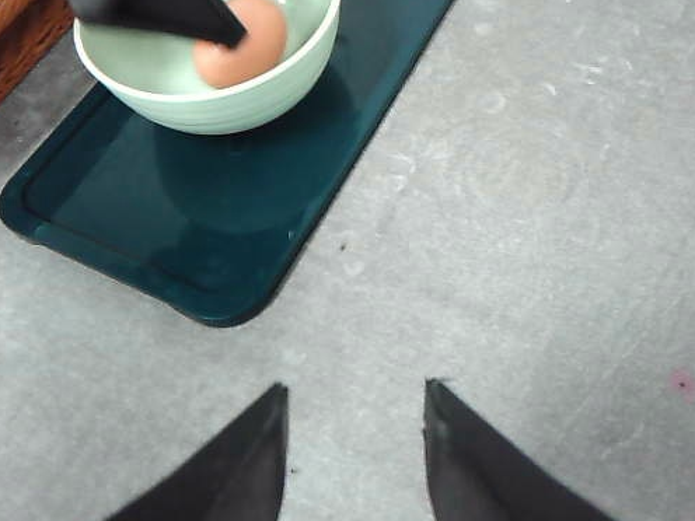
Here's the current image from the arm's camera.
Tell me the distance from the viewpoint to the surface at x=632, y=245.
Answer: 11.5 in.
Tell me the distance from the viewpoint to the surface at x=512, y=469.
Answer: 3.5 in.
Tell me the distance from the viewpoint to the surface at x=28, y=296.
Answer: 12.4 in.
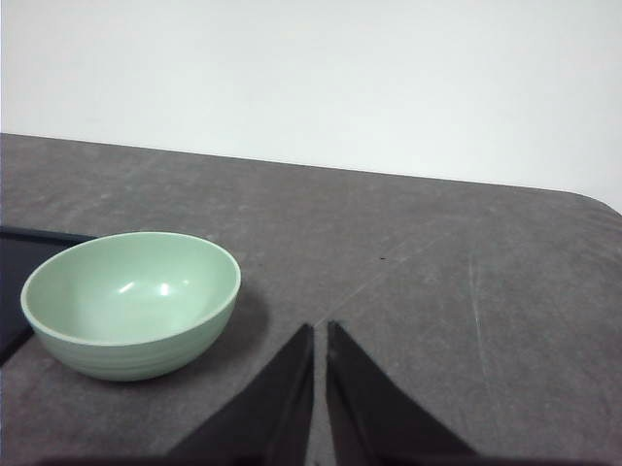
Tell me the distance from the viewpoint to the surface at x=236, y=392.
Answer: 11.5 in.
Tell me the distance from the viewpoint to the surface at x=215, y=333.
Answer: 11.3 in.
Tell me the distance from the viewpoint to the surface at x=172, y=241.
Answer: 14.2 in.
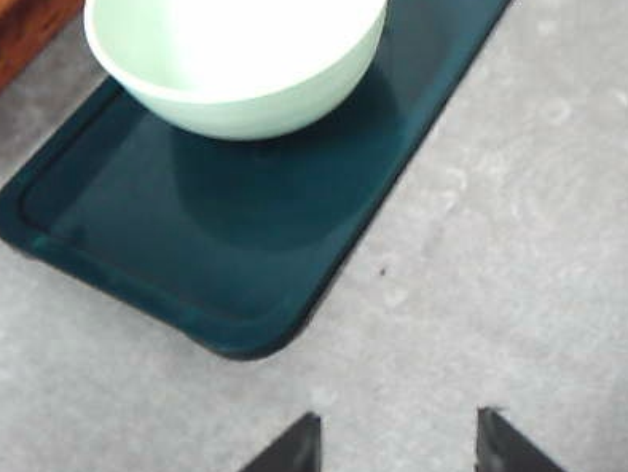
Tell me the distance from the viewpoint to the surface at x=376, y=224.
Answer: 12.6 in.
Tell me the distance from the viewpoint to the surface at x=67, y=117.
Answer: 15.3 in.
Tell me the distance from the viewpoint to the surface at x=357, y=153.
Answer: 13.3 in.
